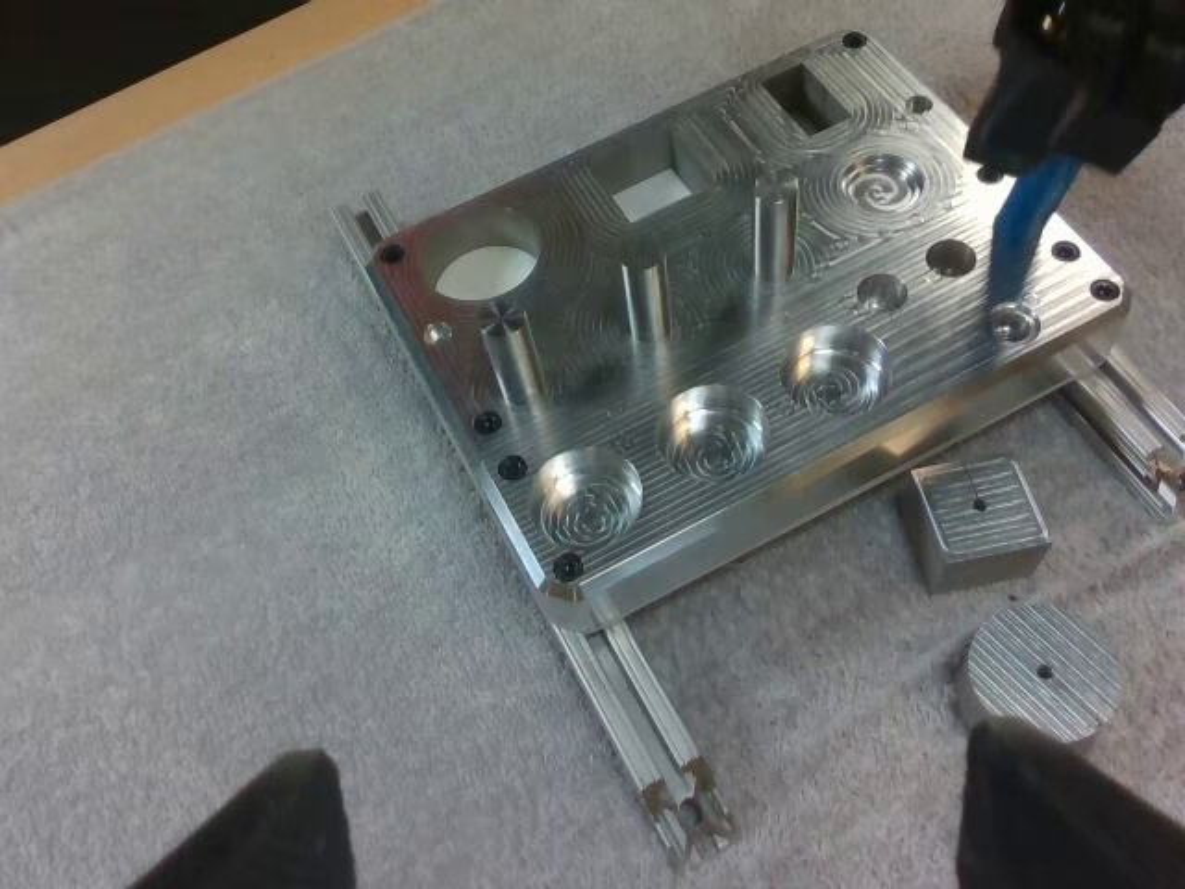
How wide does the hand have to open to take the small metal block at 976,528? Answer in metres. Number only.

0.046

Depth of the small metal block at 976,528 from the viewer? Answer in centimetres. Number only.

40.6

